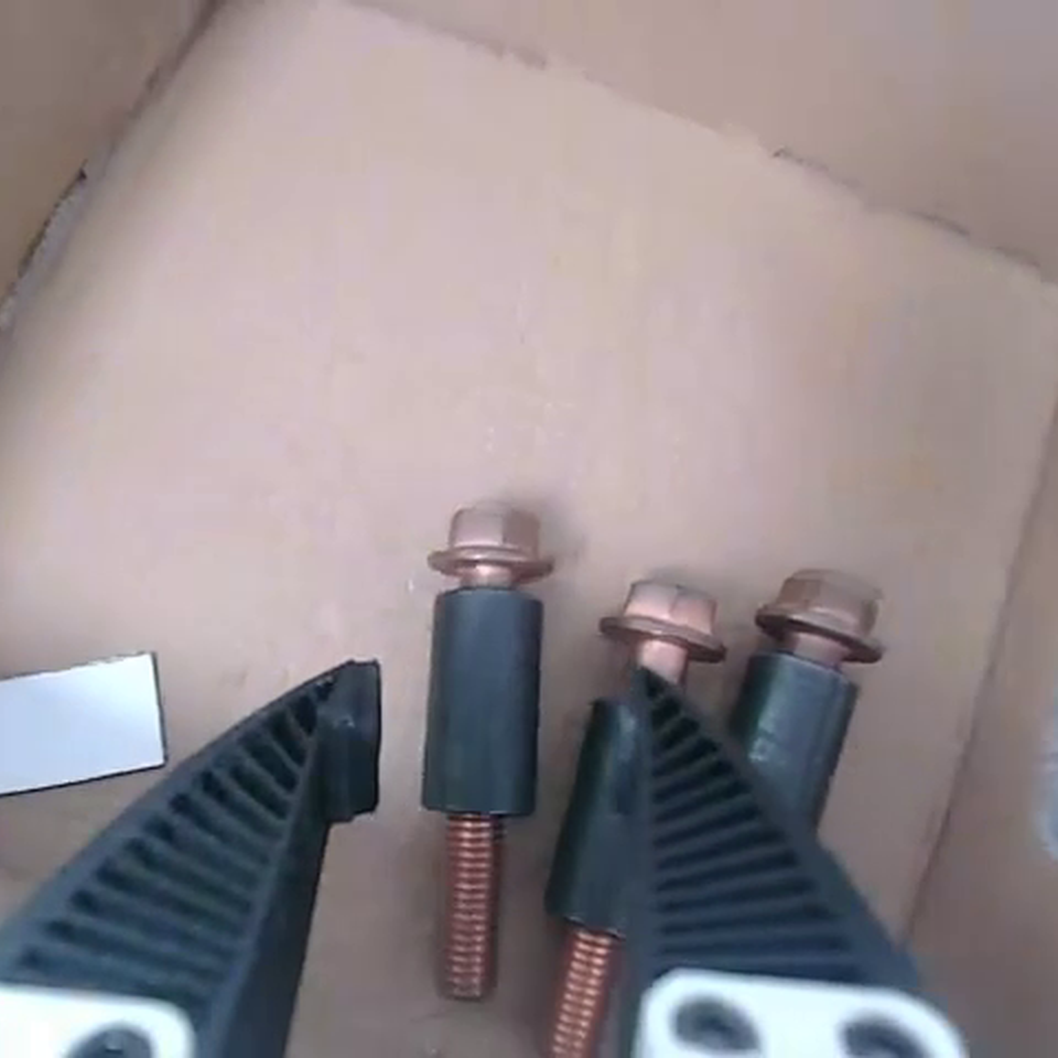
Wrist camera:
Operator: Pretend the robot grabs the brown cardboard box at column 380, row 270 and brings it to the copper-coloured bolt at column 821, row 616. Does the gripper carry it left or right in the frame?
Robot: Right
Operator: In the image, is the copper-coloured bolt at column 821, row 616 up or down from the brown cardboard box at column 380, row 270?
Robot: Down
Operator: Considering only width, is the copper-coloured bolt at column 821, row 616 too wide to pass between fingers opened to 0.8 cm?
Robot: Yep
